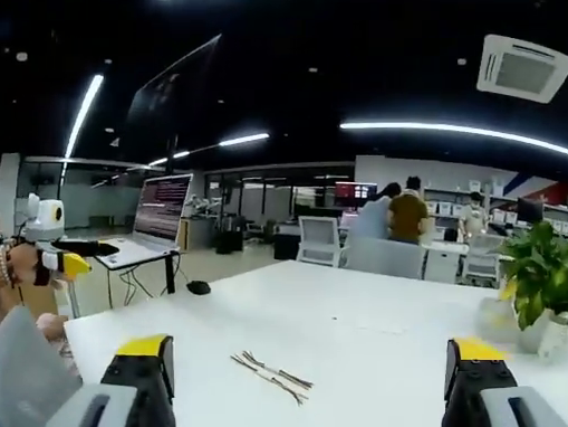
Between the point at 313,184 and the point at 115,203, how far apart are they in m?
4.907

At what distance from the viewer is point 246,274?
1.011 m

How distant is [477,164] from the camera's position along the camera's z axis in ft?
13.457

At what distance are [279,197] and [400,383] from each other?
5.461 meters

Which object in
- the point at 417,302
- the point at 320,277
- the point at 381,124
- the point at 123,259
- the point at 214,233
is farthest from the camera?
the point at 214,233

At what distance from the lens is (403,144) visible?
486.7cm

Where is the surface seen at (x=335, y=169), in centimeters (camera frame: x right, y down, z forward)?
(121.4, -107.4, 552.5)

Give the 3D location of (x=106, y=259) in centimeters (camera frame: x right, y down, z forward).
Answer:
(-51.8, 11.5, 53.3)

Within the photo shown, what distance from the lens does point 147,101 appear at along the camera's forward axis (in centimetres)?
77.5

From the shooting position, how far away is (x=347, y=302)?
2.383 feet

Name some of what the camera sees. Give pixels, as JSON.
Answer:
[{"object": "leafy green potted plant", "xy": [545, 274]}]

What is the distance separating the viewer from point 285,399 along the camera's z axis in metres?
0.284

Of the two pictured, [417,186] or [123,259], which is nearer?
[123,259]

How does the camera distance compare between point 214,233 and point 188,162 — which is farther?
point 188,162

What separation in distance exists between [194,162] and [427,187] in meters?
5.978

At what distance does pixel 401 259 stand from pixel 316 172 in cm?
453.5

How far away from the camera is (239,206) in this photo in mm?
5837

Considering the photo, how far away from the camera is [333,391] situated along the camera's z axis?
0.302 metres
